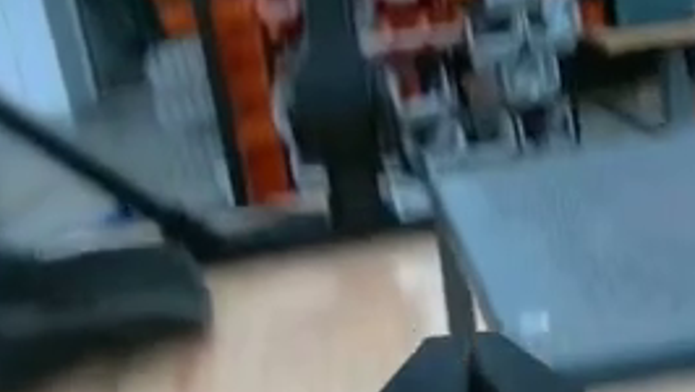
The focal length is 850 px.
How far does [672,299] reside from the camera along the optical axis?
0.256 meters

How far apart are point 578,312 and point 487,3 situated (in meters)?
2.576

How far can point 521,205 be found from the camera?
36.7 cm

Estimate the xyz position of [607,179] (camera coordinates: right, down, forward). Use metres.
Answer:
(0.119, -0.008, 0.382)

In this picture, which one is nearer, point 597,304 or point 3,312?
point 597,304

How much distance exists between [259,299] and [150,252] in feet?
0.335

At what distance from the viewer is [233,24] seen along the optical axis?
3254mm

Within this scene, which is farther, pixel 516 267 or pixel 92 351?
pixel 92 351

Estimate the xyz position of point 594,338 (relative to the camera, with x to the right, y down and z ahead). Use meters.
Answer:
(0.071, 0.041, 0.239)

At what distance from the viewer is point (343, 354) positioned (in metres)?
0.569

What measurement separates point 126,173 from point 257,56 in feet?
8.257

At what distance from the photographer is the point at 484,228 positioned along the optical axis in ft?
1.135

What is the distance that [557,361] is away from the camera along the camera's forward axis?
232 millimetres

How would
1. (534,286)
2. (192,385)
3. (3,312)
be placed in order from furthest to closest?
(3,312)
(192,385)
(534,286)

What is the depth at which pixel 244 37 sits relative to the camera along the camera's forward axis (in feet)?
10.642

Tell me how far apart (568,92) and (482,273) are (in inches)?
100.63

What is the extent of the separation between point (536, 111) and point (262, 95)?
108.3 cm

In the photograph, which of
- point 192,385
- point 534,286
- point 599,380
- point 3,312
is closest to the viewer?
point 599,380

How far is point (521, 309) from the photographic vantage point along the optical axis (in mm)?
267

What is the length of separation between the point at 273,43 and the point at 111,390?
8.683 ft

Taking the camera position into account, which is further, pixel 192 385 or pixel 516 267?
pixel 192 385

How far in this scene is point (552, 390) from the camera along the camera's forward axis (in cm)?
8.3

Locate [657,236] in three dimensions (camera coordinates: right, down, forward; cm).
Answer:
(11.4, 1.5, 30.4)
